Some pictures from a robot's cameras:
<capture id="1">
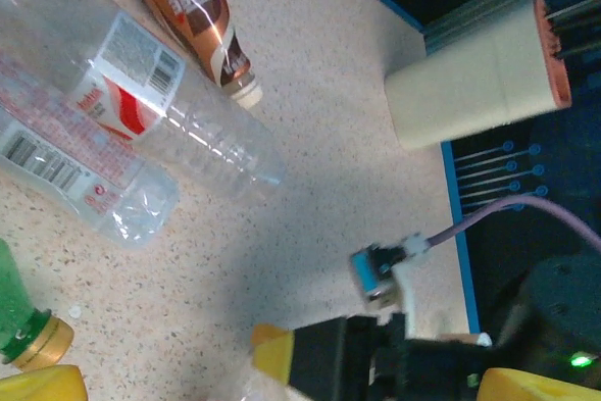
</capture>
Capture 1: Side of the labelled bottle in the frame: left.
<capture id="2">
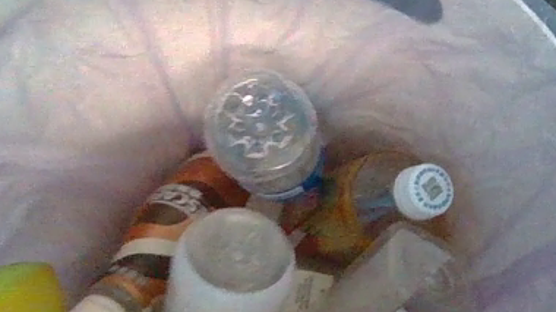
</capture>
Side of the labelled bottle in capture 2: right.
